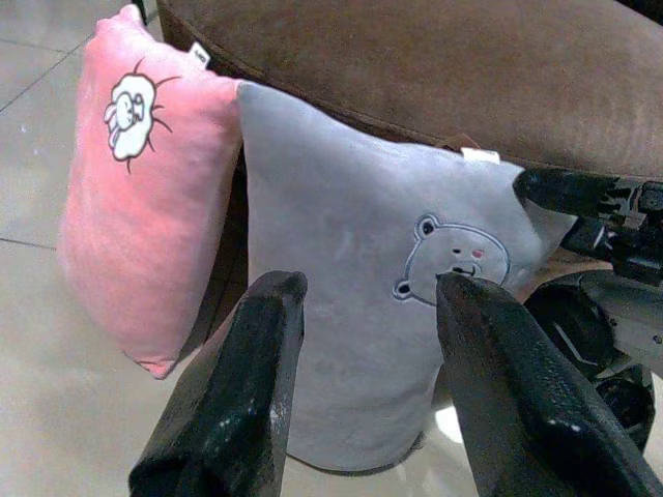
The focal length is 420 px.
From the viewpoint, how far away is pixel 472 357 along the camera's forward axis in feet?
0.26

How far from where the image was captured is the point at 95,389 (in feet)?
1.72

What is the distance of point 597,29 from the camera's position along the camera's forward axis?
16.77 inches

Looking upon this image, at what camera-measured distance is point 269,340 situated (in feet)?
0.22

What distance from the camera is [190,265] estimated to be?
1.535ft

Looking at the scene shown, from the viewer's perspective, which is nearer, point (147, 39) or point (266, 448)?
point (266, 448)

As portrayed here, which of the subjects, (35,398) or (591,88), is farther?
(35,398)

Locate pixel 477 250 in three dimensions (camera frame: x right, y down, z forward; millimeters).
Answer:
(102, 0, 308)

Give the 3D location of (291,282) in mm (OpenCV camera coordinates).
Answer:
(-10, 7, 92)

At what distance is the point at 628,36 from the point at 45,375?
77.3 cm

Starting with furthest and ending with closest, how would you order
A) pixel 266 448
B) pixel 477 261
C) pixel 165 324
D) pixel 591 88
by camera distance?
1. pixel 165 324
2. pixel 591 88
3. pixel 477 261
4. pixel 266 448

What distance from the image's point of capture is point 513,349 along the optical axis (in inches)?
2.64

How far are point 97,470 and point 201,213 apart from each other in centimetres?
31.7

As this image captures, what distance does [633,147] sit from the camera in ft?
1.23

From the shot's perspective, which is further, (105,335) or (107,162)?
(105,335)

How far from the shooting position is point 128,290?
472mm

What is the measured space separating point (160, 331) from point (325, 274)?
28.2 centimetres

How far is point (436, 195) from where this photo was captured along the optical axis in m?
0.30

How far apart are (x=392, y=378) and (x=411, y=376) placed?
0.060ft

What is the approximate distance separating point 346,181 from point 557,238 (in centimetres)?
16.4

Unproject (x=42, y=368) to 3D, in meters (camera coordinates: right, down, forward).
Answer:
(-0.375, 0.151, 0.533)

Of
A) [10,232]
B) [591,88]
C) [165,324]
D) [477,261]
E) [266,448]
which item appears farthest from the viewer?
[10,232]

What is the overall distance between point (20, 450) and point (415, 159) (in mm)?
537
